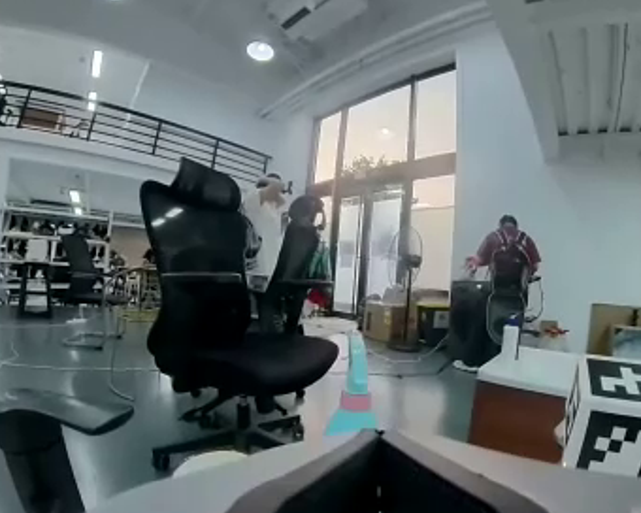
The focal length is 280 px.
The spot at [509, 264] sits 199.2 centimetres from the camera.
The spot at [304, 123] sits 618.2 centimetres from the camera.
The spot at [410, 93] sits 449.9 centimetres from the camera.
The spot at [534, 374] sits 68.3 centimetres from the camera.
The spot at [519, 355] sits 89.3 centimetres from the camera.
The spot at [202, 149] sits 565.9 centimetres from the camera.
